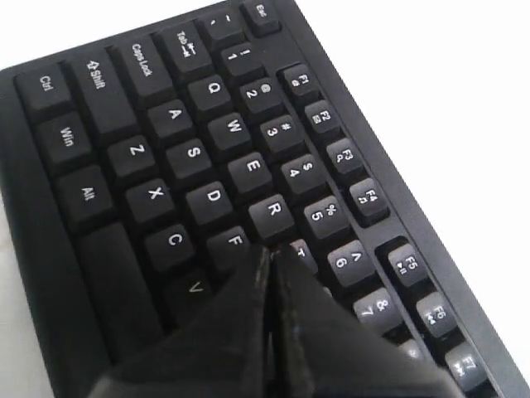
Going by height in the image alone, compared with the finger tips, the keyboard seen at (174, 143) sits higher.
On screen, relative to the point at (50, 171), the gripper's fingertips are lower.
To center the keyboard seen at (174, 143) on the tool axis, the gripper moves 1.4 inches to the left and 1.2 inches up.
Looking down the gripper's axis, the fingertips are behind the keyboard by 2.2 inches.
